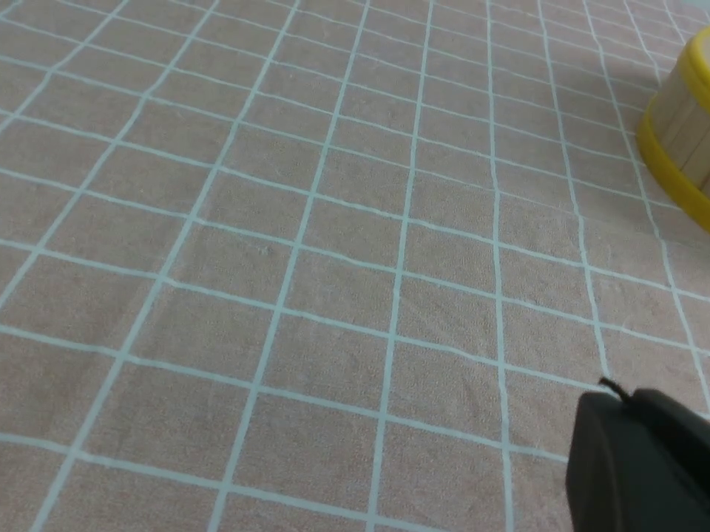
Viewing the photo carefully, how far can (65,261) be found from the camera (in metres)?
0.263

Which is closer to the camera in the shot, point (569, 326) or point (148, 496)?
point (148, 496)

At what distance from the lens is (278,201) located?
0.326 m

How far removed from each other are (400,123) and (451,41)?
0.504 feet

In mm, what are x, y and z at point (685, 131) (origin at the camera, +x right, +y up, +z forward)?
(199, 81, 403)

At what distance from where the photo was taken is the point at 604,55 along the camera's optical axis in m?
0.602

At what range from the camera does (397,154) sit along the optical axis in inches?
15.19

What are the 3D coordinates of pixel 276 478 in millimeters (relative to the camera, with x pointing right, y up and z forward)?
(-26, -70, 219)

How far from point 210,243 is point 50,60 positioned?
0.157 metres

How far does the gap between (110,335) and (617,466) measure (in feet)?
0.644

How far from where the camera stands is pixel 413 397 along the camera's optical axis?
0.259m

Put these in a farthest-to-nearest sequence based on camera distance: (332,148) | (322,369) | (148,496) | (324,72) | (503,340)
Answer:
(324,72)
(332,148)
(503,340)
(322,369)
(148,496)

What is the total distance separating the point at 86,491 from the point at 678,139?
376 mm

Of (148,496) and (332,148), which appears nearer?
(148,496)

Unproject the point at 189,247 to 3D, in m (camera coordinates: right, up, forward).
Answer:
(-0.071, 0.008, 0.287)

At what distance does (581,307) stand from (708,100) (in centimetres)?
15.8

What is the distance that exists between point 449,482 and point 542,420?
5.5 centimetres

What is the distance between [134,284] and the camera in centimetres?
26.4

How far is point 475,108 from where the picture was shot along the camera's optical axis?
1.487 ft

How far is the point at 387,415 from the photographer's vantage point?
24.9 centimetres

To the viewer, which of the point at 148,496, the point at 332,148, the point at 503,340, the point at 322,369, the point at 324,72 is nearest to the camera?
the point at 148,496

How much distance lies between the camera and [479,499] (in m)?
0.233

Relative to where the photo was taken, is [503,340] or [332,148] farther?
[332,148]
